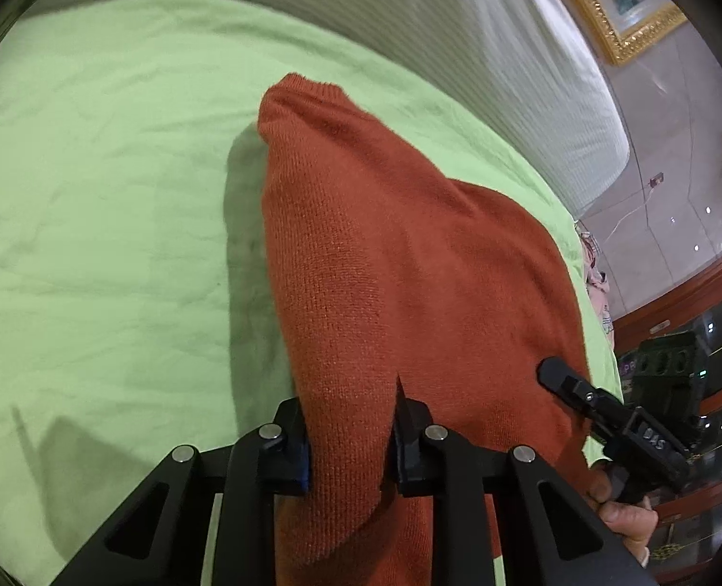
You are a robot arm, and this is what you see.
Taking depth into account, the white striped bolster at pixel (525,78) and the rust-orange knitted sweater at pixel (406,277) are 40.5 centimetres apart.
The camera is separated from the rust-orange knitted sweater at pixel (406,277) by 14.6 centimetres.
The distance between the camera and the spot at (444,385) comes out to 13.4 centimetres.
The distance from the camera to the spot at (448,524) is 4.4 centimetres.
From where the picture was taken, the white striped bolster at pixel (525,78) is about 29.1 centimetres away.
